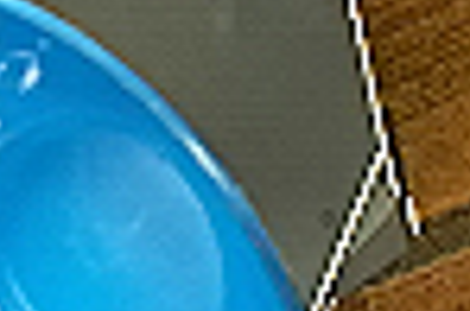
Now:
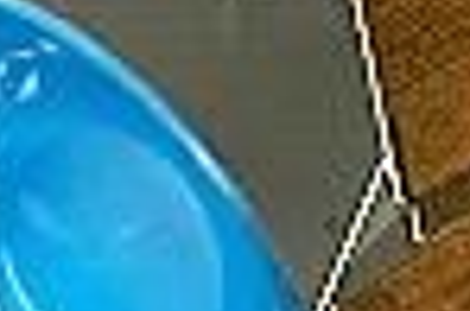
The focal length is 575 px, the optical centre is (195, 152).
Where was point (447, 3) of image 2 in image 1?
[465, 35]
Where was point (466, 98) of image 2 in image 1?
out of view
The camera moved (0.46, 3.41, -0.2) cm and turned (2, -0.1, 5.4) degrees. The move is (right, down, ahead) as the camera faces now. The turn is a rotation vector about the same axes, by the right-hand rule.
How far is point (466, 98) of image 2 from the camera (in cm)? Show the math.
Match in image 1: out of view, so can't triangulate
Depth by eye ≈ 65.3 cm
